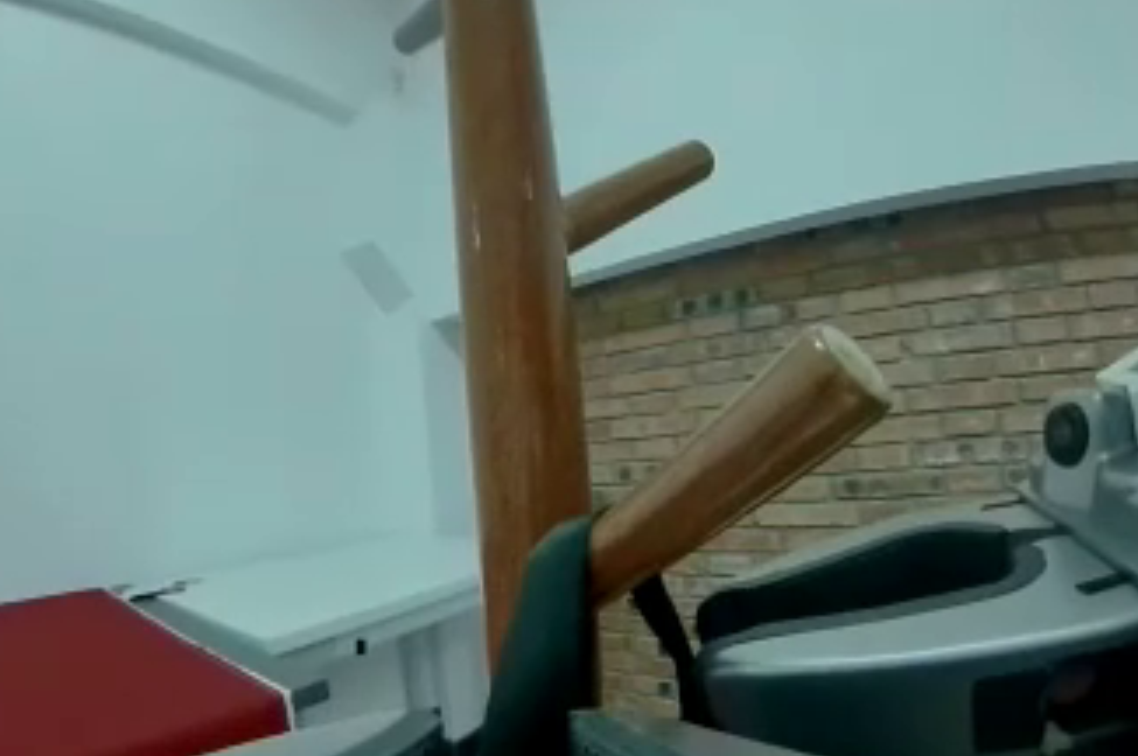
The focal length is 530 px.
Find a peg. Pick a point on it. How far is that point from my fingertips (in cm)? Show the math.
Where the fingertips would meet: pixel (546, 698), depth ≈ 11.0 cm
Peg: pixel (737, 463), depth ≈ 7.9 cm
Ahead = object depth − fingertip depth = 7.9 − 11.0 = -3.1 cm
Right of the fingertips ≈ 2.8 cm
Down from the fingertips ≈ -5.2 cm
Total distance = √(ahead² + right² + down²) = √((-3.1)² + 2.8² + (-5.2)²) = 6.7 cm
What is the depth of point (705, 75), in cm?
105.7
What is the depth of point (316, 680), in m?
0.504
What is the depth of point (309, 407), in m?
1.378
